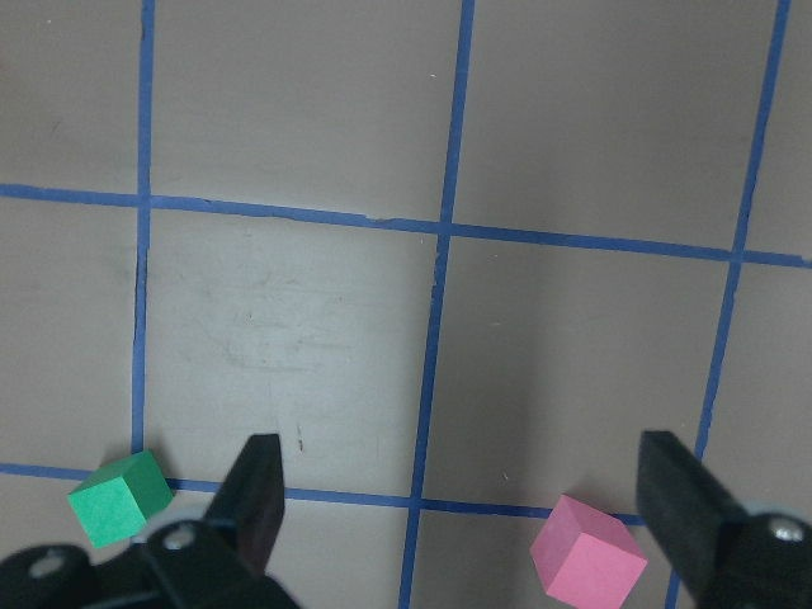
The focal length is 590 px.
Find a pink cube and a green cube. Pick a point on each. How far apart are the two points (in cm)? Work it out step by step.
Pink cube: pixel (590, 561), depth ≈ 46.2 cm
Green cube: pixel (124, 491), depth ≈ 45.0 cm
Difference across the image ≈ 36.2 cm
Depth difference = 46.2 − 45.0 = 1.2 cm
Distance = √(difference across the image² + depth difference²) = √(36.2² + 1.2²) = 36.2 cm
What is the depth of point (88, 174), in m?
0.455
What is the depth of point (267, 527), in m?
0.129
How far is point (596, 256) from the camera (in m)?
0.477
